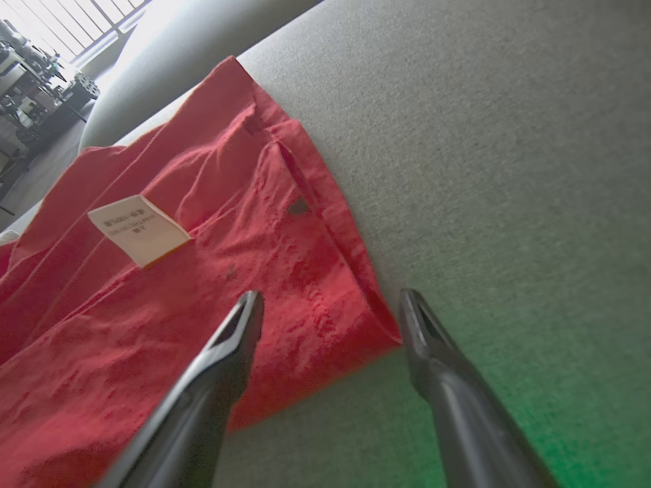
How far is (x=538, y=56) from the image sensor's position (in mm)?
134

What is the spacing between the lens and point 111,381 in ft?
0.40

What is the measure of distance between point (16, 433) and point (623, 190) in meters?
0.23

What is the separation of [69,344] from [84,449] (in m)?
0.05

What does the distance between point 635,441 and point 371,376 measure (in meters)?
0.06

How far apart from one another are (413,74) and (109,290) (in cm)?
17.4

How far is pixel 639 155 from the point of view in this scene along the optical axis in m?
0.10

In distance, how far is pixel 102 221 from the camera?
124mm

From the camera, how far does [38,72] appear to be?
201.2 centimetres

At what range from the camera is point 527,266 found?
0.10 m

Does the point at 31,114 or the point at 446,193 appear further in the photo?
the point at 31,114

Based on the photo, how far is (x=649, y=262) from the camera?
3.39 inches

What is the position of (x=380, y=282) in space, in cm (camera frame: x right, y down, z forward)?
(1.9, 1.3, 11.3)

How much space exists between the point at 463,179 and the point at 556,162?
0.03m

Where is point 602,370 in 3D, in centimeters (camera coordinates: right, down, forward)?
(6.8, 3.1, 8.1)

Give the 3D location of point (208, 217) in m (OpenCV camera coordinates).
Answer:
(-0.052, -0.012, 0.150)

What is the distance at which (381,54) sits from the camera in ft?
0.59

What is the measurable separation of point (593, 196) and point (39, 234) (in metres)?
0.27

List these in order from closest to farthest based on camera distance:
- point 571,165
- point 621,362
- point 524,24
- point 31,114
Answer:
1. point 621,362
2. point 571,165
3. point 524,24
4. point 31,114

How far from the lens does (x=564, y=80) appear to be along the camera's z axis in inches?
4.83

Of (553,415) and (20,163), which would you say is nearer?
(553,415)

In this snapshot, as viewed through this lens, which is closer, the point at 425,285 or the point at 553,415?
the point at 553,415

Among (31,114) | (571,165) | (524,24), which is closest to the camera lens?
(571,165)
